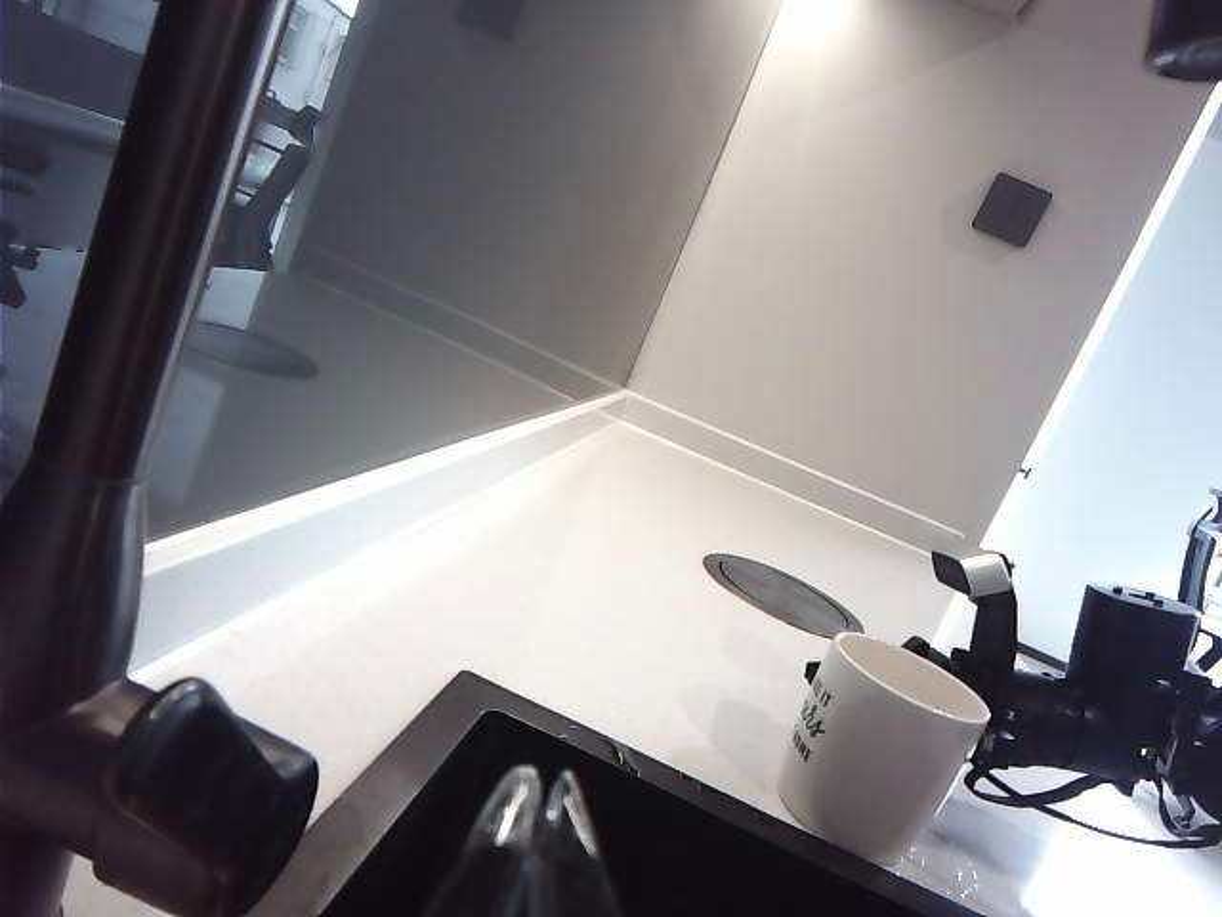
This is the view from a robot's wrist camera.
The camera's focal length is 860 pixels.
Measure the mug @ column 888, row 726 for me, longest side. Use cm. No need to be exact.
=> 11 cm
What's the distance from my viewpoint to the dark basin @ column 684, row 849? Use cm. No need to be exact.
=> 44 cm
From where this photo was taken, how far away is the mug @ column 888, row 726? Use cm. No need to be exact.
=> 44 cm
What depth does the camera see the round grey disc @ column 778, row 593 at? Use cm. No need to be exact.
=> 83 cm
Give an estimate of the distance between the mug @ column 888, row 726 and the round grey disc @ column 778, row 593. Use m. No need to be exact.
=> 0.40 m
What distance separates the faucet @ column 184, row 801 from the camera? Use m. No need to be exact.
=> 0.16 m
